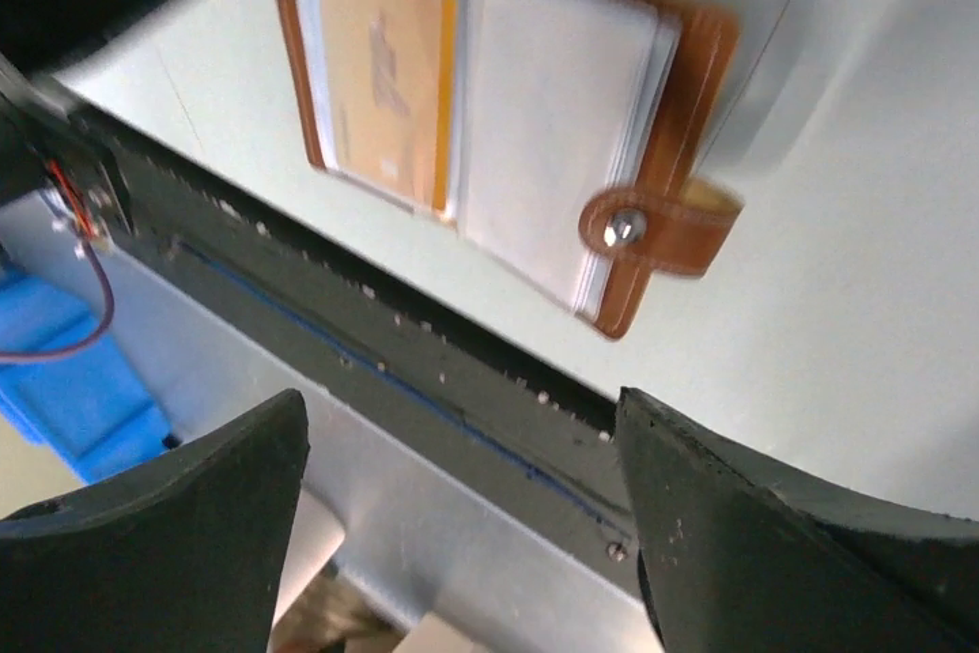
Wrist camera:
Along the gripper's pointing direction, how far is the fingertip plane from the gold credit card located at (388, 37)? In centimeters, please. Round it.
11 cm.
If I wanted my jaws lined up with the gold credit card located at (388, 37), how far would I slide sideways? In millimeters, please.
Left 24 mm.
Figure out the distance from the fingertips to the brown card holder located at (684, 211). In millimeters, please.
78 mm.
